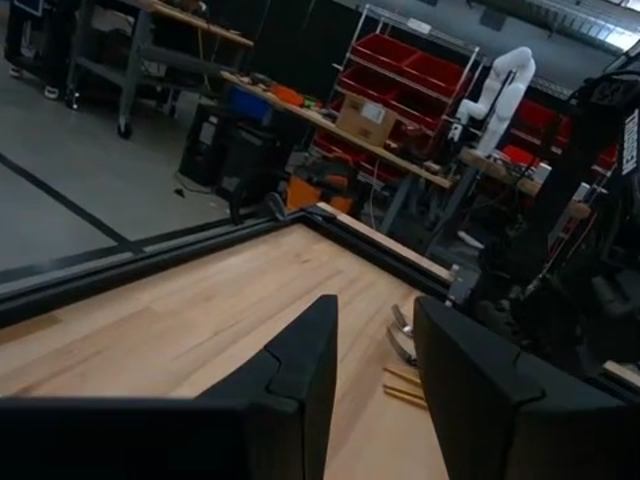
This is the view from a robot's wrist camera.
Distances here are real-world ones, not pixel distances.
distance between point column 168, row 120 and point column 423, row 204: 8.9 feet
depth of point column 504, row 138: 8.4 feet
point column 423, row 204 vs point column 418, row 44 closest: Point column 423, row 204
depth at point column 31, row 131: 9.6 feet
more remote of point column 168, row 120 and point column 443, row 315: Point column 168, row 120
depth of point column 422, row 322: 0.3 feet
point column 443, row 315 to point column 418, row 44 dist: 13.8 feet
